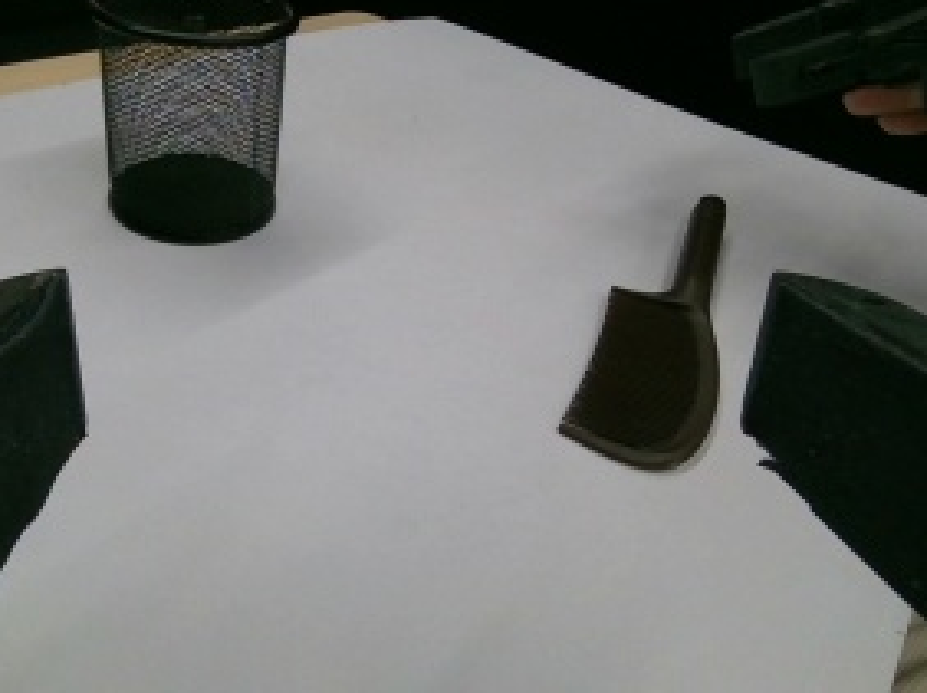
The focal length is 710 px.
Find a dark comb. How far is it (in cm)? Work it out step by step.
Location: (642, 408)
Opposite edges: (609, 306), (713, 346)
Size in the image = sqrt((713 - 609)^2 + (346 - 306)^2) = 111 px
True size: about 4.7 cm
Depth = focal length * true size / size in the image = 710 * 4.7 / 111 = 30.1 cm
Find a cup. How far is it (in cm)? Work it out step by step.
Location: (172, 172)
Opposite edges: (106, 108), (281, 108)
Size in the image = 281 - 106 = 175 px
True size: about 7.5 cm
Depth = focal length * true size / size in the image = 710 * 7.5 / 175 = 30.4 cm
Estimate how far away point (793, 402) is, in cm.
8.7
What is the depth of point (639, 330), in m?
0.32
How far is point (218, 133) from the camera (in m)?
0.31
